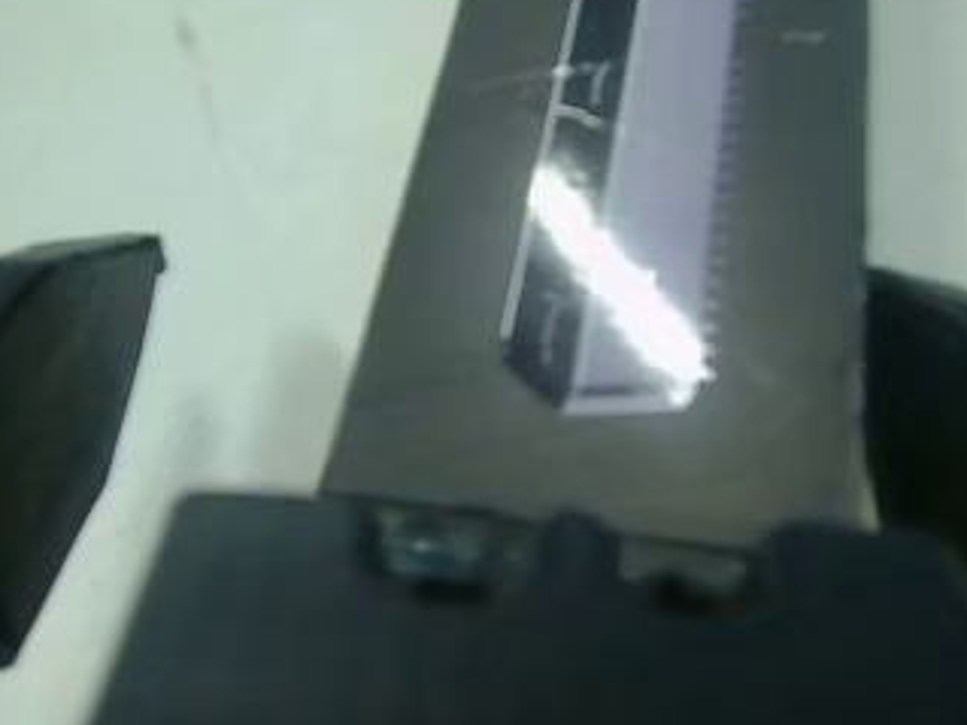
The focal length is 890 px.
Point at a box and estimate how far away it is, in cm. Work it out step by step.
Location: (616, 335)
Edges: (412, 172), (861, 174)
Apparent size = √((861 − 412)² + (174 − 172)²) = 449 px
Actual size ≈ 5.3 cm
Depth = focal length × actual size / apparent size = 890 × 5.3 / 449 = 10.5 cm
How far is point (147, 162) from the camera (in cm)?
15.6
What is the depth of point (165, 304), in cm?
14.1
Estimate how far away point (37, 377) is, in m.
0.086
